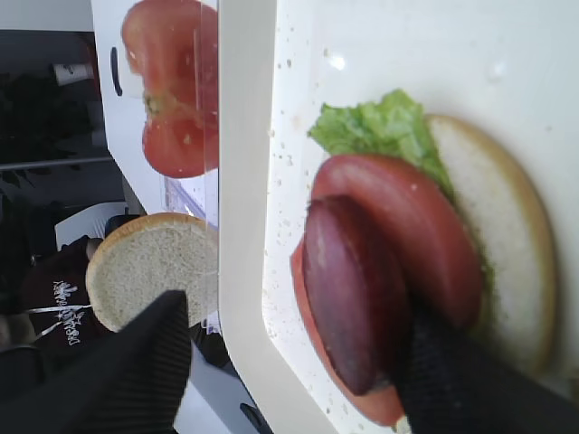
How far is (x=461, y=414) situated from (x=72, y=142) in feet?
10.681

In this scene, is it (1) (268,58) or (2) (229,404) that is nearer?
(1) (268,58)

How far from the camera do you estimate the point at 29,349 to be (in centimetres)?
42.3

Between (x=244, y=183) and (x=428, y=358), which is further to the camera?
(x=244, y=183)

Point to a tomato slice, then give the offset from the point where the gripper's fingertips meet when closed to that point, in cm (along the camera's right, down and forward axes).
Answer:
(426, 236), offset (3.2, -2.5, -1.6)

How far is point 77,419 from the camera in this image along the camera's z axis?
64 millimetres

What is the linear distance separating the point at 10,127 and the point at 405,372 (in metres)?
3.207

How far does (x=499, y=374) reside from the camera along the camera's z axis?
3.09 inches

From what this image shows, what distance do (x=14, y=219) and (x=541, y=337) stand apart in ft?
11.471

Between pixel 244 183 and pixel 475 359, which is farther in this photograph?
pixel 244 183

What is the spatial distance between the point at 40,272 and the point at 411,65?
1891 mm

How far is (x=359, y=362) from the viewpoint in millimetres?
106

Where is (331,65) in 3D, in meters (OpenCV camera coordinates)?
(0.015, -0.053, 0.170)

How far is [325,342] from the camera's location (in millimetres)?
125

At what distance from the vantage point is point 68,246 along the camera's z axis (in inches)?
72.74

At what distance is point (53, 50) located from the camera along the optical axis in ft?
9.087

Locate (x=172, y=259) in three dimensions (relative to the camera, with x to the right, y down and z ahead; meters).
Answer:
(-0.074, 0.034, 0.272)

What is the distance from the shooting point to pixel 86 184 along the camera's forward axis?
322.0 cm
